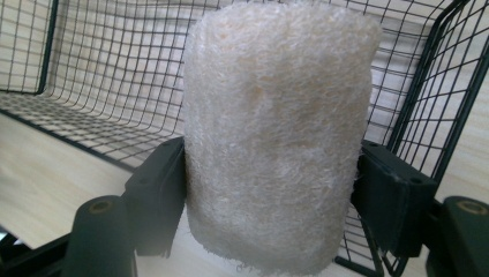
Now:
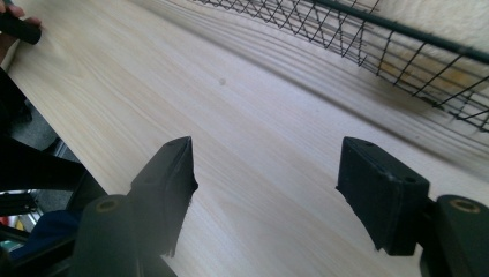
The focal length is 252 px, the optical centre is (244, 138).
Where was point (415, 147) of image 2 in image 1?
hidden
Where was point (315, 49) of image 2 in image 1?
hidden
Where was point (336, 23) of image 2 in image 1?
hidden
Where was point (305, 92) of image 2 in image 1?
hidden
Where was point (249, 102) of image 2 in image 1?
hidden
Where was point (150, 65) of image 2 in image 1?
[92, 177]
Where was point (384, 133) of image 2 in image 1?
hidden
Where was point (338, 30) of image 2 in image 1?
hidden
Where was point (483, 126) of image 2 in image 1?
hidden
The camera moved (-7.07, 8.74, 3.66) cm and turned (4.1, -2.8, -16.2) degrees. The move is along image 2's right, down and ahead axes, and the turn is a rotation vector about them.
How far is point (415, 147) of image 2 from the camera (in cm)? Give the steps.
Same point in image 1: hidden, so can't triangulate
Estimated depth ≈ 15.4 cm
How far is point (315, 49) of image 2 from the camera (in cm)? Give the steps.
Same point in image 1: hidden, so can't triangulate
Estimated depth ≈ 18.5 cm
